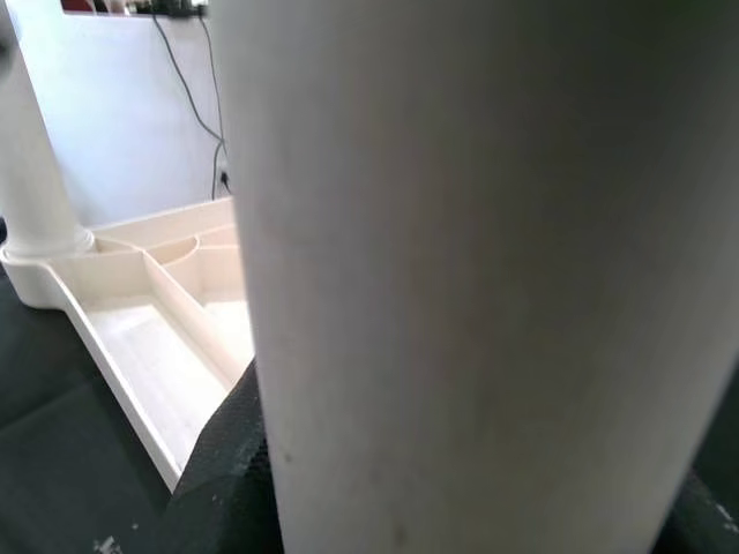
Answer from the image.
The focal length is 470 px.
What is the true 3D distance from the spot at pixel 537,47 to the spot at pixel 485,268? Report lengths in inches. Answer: The distance is about 0.8 inches.
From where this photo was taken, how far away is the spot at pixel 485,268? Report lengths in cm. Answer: 4.8 centimeters, roughly.
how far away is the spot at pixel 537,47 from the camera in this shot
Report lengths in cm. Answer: Roughly 4.2 centimeters from the viewpoint.
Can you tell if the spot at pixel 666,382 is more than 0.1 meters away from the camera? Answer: no
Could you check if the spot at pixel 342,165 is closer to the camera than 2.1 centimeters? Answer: no
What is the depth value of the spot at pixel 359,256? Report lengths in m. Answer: Roughly 0.050 meters.
